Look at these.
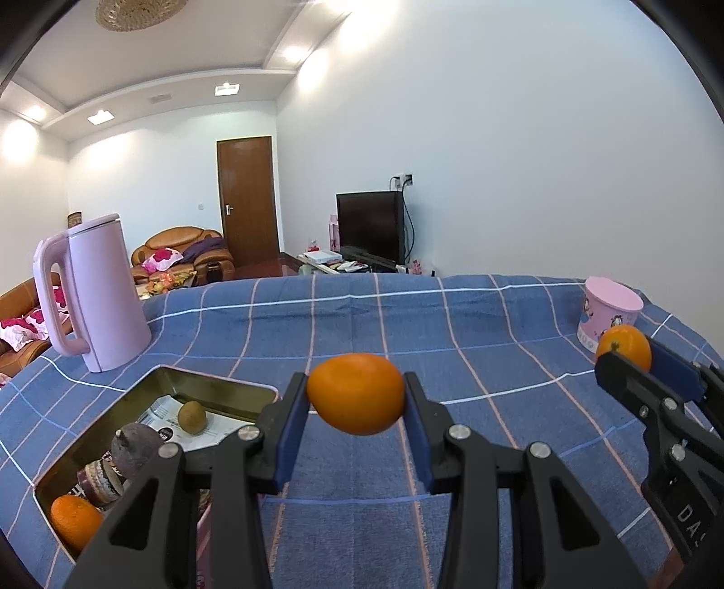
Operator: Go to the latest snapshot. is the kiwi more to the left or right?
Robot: left
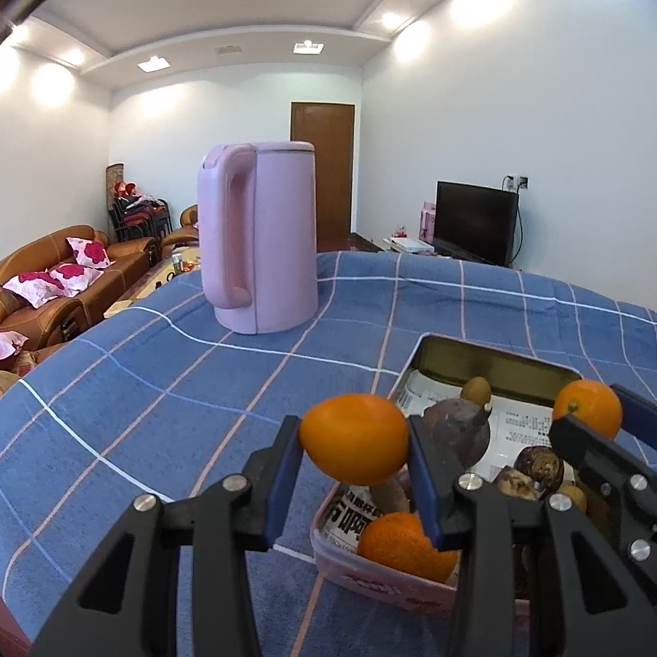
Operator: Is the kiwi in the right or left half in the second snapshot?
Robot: right
